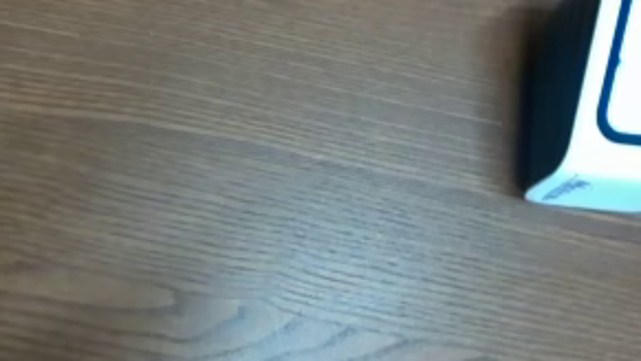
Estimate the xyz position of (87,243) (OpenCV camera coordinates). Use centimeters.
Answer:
(-12.6, 3.4, 37.3)

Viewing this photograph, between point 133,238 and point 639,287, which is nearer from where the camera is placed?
point 133,238

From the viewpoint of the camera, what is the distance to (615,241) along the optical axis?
0.45 m

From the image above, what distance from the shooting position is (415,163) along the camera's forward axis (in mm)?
425

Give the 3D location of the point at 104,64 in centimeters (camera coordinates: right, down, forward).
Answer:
(-12.0, -6.4, 39.2)

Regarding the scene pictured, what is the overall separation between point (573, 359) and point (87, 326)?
0.28 metres

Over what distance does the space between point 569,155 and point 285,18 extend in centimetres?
17.1

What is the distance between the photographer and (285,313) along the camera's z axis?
0.39 meters

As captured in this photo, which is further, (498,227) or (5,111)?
(498,227)

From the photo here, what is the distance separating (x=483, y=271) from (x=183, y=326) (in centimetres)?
17.4

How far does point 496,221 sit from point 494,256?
0.067ft

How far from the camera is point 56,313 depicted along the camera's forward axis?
36.2 centimetres

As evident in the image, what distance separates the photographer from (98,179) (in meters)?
0.38

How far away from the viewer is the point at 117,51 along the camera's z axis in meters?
0.40

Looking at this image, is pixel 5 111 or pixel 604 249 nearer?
pixel 5 111

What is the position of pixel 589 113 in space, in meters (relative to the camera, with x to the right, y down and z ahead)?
(0.132, -0.032, 0.381)

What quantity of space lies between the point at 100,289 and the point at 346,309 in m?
0.14

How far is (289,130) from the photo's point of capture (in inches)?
16.18

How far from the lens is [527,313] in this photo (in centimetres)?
42.6

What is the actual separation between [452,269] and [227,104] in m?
0.16

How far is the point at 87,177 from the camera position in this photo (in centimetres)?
37.9
